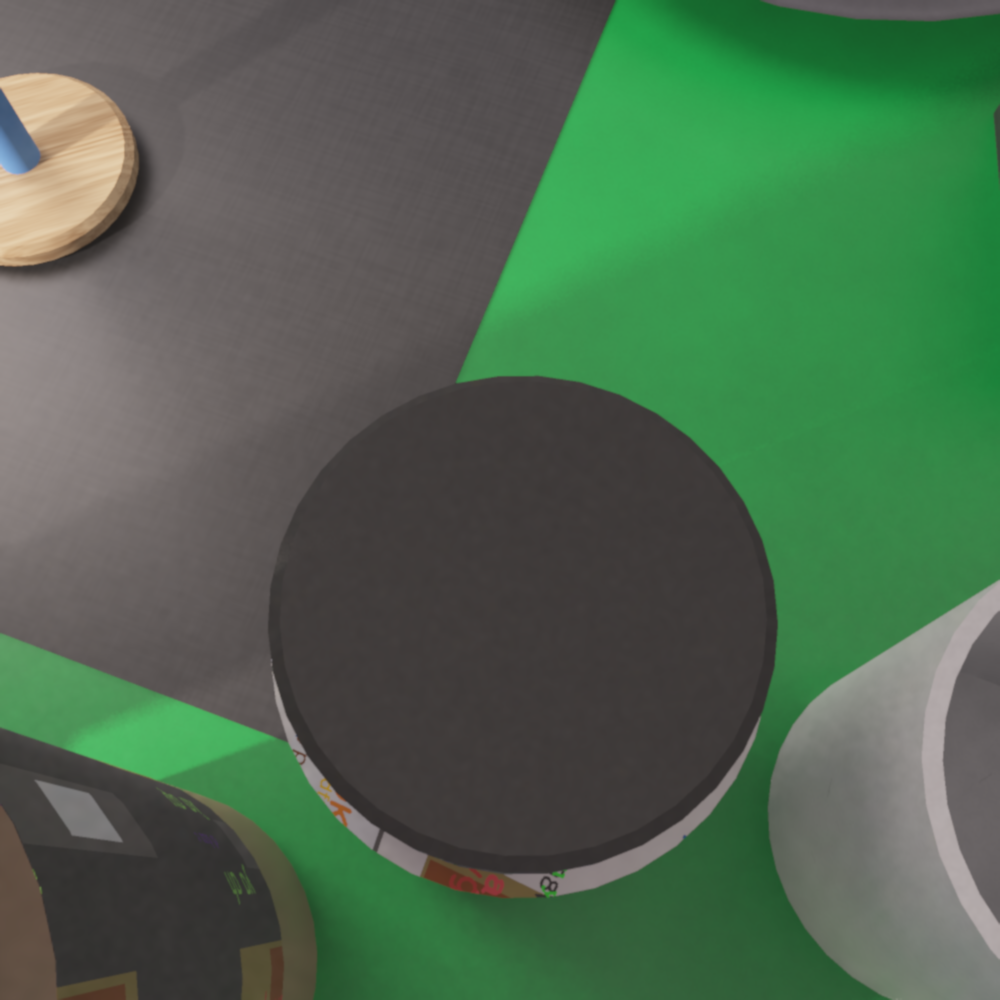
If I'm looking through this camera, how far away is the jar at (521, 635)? Its depth is about 14.8cm.
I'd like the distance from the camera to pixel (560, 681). Pixel (560, 681) sits about 14.6cm away.
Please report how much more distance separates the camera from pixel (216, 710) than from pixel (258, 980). Looks like 7.7cm.
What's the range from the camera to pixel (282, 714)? 16.4cm or so.
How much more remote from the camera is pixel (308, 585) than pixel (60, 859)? Just about 3.9cm.
